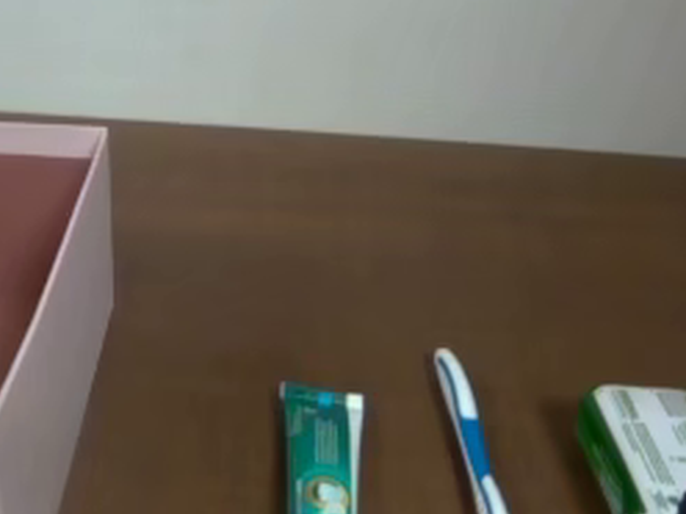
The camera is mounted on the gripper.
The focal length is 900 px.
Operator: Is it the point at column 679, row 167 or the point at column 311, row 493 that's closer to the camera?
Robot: The point at column 311, row 493.
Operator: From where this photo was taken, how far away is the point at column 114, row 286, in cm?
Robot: 44.2 cm.
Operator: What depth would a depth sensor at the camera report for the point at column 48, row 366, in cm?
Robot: 27.9 cm.
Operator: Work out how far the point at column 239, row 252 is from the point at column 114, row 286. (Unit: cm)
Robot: 7.2 cm.
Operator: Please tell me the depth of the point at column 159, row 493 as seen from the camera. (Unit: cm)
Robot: 32.9 cm.
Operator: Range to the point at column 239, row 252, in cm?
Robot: 48.1 cm.
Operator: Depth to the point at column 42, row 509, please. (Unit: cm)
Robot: 28.3 cm.
